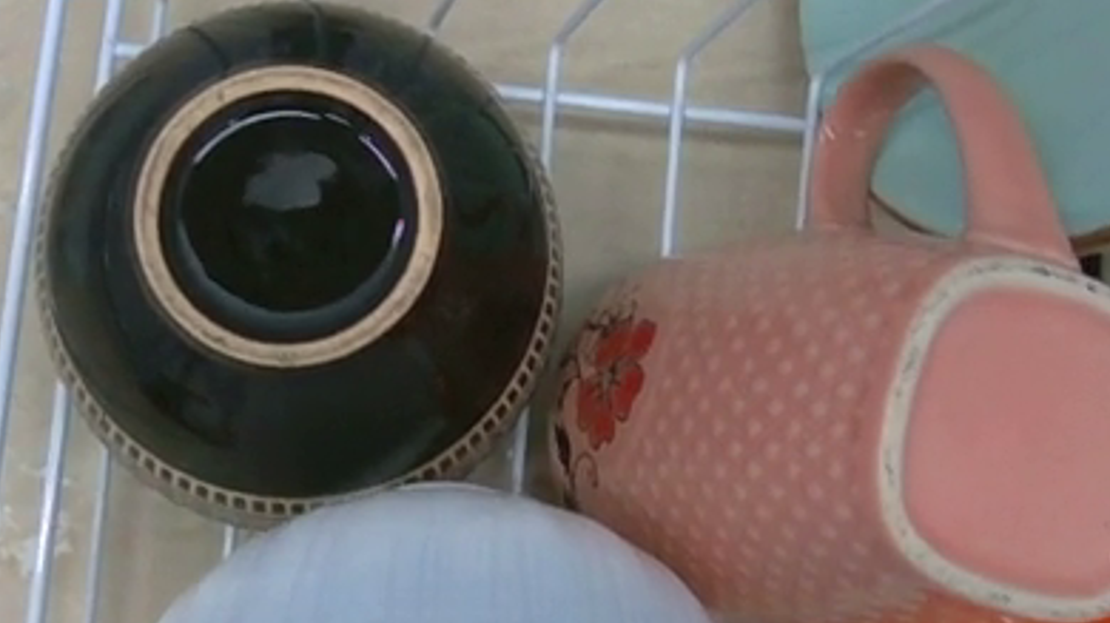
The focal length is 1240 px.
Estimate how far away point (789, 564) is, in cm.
19.2
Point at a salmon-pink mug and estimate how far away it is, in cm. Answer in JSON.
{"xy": [869, 413], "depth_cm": 17.2}
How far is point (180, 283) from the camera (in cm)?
21.1
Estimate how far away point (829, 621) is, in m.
0.201
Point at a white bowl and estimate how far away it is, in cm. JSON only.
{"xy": [434, 581], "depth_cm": 17.5}
